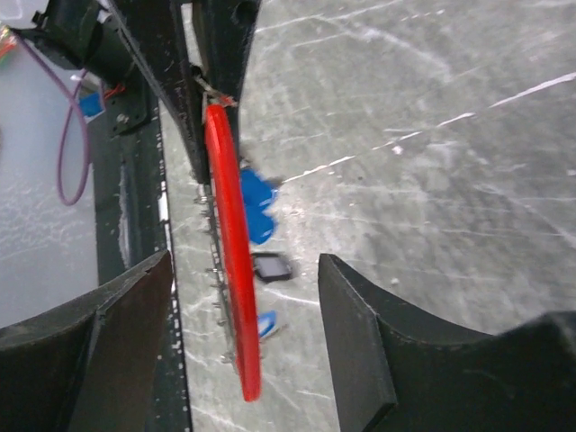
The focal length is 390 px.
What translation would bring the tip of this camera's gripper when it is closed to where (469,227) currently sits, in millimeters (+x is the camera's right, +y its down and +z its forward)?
(155, -9, 161)

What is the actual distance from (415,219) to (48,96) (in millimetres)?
591

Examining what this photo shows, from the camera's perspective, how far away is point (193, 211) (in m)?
0.43

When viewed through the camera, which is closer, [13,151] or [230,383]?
[230,383]

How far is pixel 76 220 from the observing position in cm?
50.8

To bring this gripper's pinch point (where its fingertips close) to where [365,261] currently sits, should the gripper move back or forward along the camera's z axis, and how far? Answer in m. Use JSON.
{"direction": "forward", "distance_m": 0.189}

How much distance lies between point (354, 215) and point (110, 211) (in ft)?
1.03

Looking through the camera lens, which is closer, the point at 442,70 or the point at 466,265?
the point at 466,265

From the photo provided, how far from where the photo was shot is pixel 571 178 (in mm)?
287

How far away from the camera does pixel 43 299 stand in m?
0.51

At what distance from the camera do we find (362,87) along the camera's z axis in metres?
0.37

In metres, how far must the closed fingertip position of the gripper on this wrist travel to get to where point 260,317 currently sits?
0.23

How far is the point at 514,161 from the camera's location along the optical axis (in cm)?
30.4

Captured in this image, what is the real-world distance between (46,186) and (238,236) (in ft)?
1.80

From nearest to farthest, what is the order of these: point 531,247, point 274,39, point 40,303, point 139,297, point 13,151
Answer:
point 139,297
point 531,247
point 274,39
point 40,303
point 13,151

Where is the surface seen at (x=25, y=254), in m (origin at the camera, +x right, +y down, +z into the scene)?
(-0.388, 0.057, 0.547)

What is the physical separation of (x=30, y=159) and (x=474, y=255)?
2.065ft

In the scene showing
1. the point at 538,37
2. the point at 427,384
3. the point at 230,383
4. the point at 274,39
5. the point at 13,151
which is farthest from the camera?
the point at 13,151

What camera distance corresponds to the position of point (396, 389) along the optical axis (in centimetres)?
6.6

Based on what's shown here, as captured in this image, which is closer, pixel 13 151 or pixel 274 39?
pixel 274 39

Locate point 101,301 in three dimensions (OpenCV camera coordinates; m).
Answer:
(-0.046, 0.021, 0.094)

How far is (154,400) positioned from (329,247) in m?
0.25

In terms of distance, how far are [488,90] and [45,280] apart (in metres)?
0.56

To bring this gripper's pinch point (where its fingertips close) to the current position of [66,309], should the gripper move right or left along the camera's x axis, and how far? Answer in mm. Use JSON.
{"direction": "left", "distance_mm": 36}

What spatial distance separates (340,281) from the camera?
0.11 meters

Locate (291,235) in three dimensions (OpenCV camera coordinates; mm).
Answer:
(2, 18, 371)

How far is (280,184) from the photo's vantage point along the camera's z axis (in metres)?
0.39
